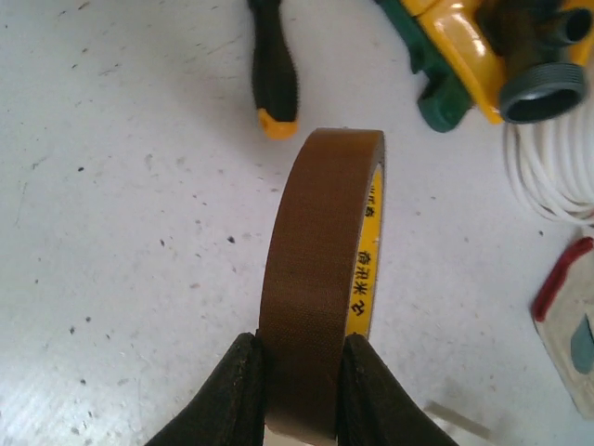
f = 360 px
The estimated distance from the surface at column 468, row 351 to the surface at column 577, row 272 is 187mm.
A straight line from the surface at column 41, row 377 to the surface at column 146, row 406 would be 61mm long.
The depth of the surface at column 559, row 35 is 240mm.
The distance of the surface at column 559, row 35 from the surface at column 536, row 301 is about 286mm.
The surface at column 468, row 351 is at a depth of 365mm.
Of the two, the surface at column 146, row 406 and the surface at column 577, row 272, the one nearest the camera is the surface at column 146, row 406.
